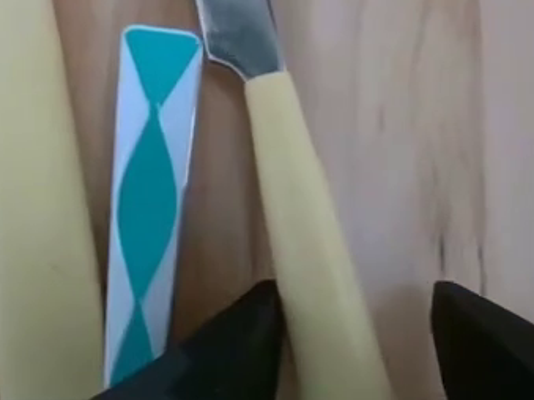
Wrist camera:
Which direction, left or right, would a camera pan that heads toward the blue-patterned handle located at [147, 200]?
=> Left
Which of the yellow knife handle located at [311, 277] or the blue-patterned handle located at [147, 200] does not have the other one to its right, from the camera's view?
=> The yellow knife handle
